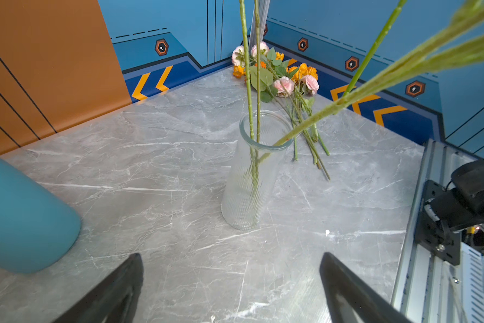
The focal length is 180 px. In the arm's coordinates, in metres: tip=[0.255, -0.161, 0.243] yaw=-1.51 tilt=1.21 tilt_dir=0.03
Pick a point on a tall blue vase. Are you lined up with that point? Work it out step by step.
Tall blue vase: pixel (28, 224)
Where the gripper would land if lowered vertically: (216, 311)
Error right in the image ≈ -0.243 m
Error up in the image ≈ 0.075 m
Image right, in the arm's axes = (cos(yaw), sin(yaw)) = (cos(-1.51), sin(-1.51)) = (0.061, -0.998)
Image up, in the arm's axes = (-sin(yaw), cos(yaw)) = (0.998, 0.061)
Move = error right × image right + error up × image up = -0.243 × (0.061, -0.998) + 0.075 × (0.998, 0.061) = (0.060, 0.247) m
Target = tip + move = (0.255, -0.161) + (0.060, 0.247) = (0.315, 0.086) m
Distance to move = √(0.060² + 0.247²) = 0.254 m
Lined up (within 0.02 m)? 0.254 ≥ 0.02, so no
